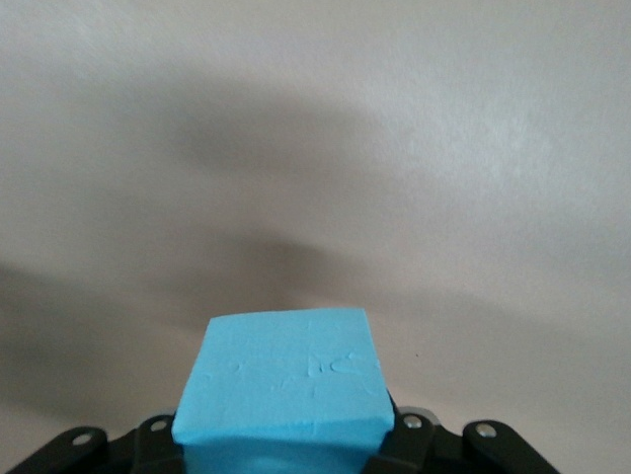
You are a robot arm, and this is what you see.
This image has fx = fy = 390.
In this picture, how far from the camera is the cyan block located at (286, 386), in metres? 0.115
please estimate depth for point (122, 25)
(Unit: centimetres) 21.8
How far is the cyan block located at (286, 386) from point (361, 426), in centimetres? 2.5
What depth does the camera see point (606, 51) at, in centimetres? 20.0
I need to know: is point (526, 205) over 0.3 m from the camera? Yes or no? No
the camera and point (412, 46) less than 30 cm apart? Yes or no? Yes
